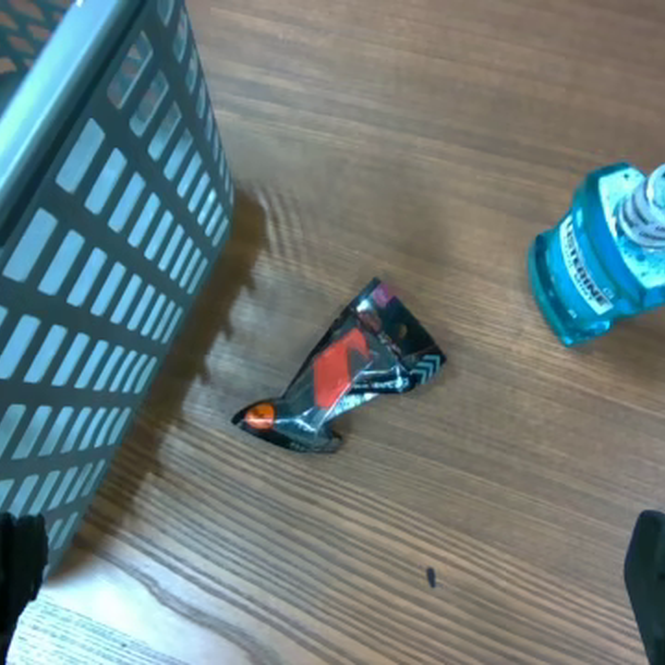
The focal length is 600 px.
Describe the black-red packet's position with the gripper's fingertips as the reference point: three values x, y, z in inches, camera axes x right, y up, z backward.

(1.3, 0.7, -12.2)

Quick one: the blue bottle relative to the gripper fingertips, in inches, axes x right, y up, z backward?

(5.6, 2.8, -8.1)

